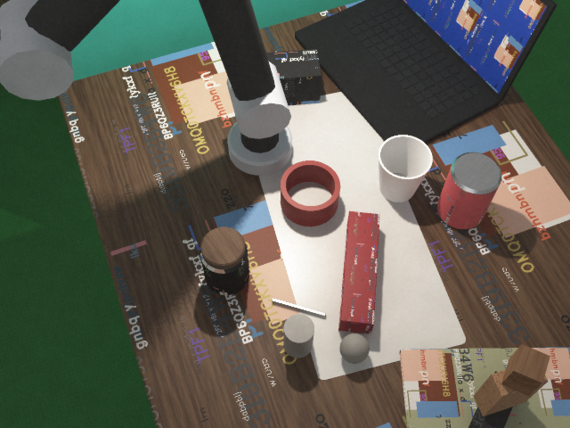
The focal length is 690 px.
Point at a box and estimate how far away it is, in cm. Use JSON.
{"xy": [360, 273], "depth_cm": 99.5}
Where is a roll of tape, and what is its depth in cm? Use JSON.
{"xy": [314, 176], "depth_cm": 110.5}
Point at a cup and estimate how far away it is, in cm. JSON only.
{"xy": [404, 164], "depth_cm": 110.9}
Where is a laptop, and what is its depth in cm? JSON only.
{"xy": [426, 58], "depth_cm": 124.7}
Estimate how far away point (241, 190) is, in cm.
111.3
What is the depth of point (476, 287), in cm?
102.7
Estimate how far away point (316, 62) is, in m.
1.159
